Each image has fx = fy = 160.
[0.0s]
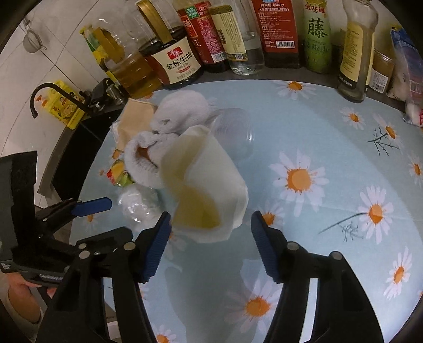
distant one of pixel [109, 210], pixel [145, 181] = pixel [109, 210]
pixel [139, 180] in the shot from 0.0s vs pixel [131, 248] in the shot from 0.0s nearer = pixel [131, 248] in the shot from 0.0s
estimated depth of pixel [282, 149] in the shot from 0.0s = 169 millimeters
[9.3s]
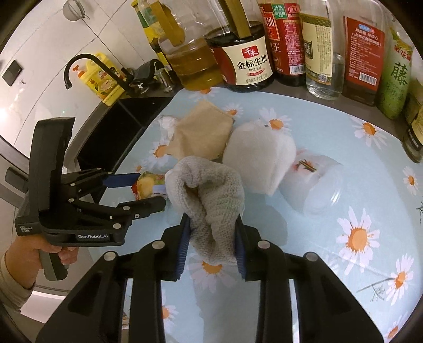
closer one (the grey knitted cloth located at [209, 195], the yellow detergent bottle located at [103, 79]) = the grey knitted cloth
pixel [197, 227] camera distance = 109 millimeters
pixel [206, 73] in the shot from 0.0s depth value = 287 millimeters
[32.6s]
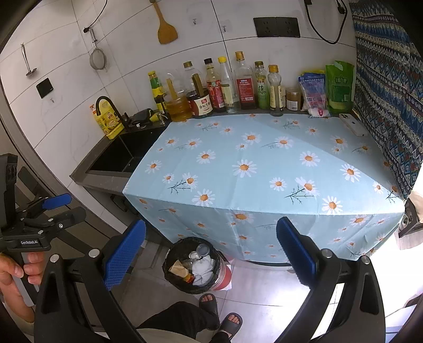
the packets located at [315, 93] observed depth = 467 millimeters
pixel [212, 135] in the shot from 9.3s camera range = 173 millimeters
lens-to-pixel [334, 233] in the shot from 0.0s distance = 115 millimeters
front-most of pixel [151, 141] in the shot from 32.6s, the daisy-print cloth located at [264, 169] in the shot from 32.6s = the daisy-print cloth located at [264, 169] in the shot from 32.6s
